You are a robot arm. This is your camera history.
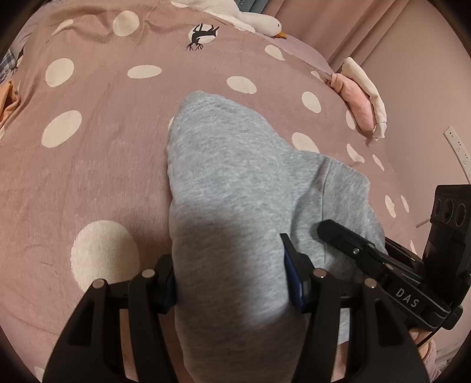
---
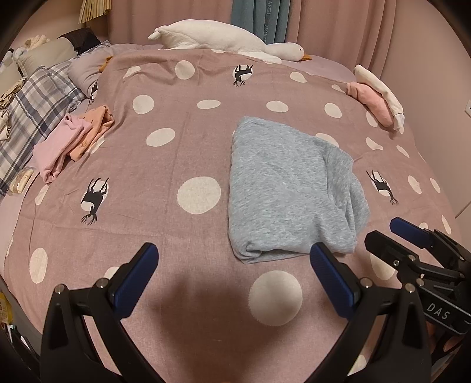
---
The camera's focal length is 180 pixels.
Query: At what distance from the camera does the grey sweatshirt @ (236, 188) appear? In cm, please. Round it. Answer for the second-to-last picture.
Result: around 10 cm
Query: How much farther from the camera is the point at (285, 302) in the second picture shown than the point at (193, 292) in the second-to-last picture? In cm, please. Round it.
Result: 10 cm
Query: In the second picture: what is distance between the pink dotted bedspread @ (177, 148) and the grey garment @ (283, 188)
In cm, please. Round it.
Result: around 23 cm
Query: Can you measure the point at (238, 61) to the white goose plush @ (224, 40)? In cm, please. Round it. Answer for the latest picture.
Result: around 15 cm
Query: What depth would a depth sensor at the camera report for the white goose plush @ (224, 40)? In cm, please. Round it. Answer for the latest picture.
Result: around 52 cm
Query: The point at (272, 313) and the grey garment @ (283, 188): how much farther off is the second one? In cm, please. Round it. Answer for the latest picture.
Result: around 5 cm
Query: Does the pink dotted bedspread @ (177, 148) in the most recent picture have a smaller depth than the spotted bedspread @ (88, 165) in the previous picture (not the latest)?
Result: nope
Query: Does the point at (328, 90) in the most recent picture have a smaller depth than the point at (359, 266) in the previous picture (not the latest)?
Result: nope
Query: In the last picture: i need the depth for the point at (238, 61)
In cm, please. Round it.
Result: around 51 cm
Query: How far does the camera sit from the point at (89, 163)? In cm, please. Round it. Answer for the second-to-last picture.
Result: around 14 cm
